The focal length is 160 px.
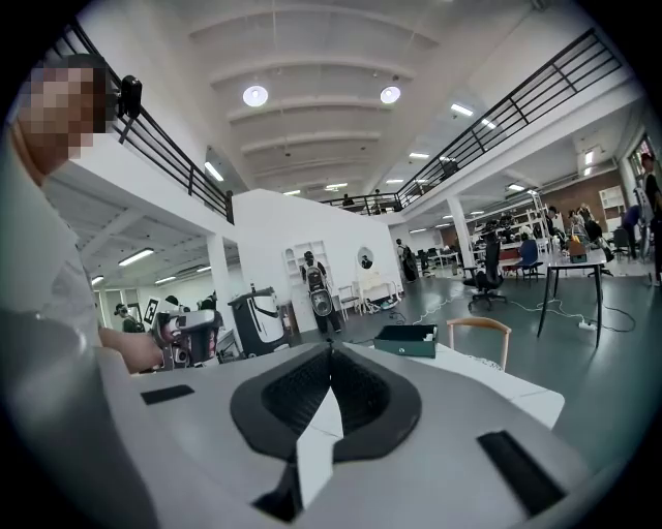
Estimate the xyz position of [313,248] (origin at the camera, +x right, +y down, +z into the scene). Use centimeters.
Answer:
(-46.5, -45.1, 359.7)

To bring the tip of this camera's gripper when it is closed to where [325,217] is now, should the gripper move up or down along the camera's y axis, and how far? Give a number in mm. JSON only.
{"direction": "up", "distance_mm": 1292}

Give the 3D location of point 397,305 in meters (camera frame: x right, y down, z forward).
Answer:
(1.443, 0.850, 3.344)

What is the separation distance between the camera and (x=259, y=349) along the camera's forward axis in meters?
2.136

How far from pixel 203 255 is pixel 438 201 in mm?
7385

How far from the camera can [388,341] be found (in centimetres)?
55.2

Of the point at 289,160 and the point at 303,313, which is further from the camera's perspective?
the point at 289,160

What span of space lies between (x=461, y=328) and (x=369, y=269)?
2.458 m

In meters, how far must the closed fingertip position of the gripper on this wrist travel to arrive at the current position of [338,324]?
2.970

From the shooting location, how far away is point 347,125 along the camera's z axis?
4577mm

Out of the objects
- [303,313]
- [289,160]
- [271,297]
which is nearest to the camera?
[271,297]

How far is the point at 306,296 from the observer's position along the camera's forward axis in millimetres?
3357

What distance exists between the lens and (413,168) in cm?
692.5

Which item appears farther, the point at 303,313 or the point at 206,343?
the point at 303,313

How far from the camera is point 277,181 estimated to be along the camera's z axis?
261.61 inches

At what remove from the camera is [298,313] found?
3.117 metres

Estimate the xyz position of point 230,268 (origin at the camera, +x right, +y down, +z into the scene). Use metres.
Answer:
(-4.022, 0.010, 5.415)

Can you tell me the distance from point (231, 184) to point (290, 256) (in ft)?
15.434

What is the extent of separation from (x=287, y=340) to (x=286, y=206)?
2999mm

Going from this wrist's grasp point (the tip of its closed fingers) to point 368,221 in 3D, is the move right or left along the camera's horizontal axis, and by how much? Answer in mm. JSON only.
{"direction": "right", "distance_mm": 920}

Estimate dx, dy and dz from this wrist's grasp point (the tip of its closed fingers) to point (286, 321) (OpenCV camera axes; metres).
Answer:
(-0.944, 1.022, 2.834)

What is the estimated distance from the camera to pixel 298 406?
0.101 m

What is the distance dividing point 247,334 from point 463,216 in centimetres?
544.2

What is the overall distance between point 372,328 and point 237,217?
12.886ft

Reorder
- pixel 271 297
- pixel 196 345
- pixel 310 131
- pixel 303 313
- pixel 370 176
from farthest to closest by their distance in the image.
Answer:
1. pixel 370 176
2. pixel 310 131
3. pixel 303 313
4. pixel 271 297
5. pixel 196 345

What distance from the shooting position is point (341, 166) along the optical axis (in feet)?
22.219

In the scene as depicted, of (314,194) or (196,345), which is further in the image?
(314,194)
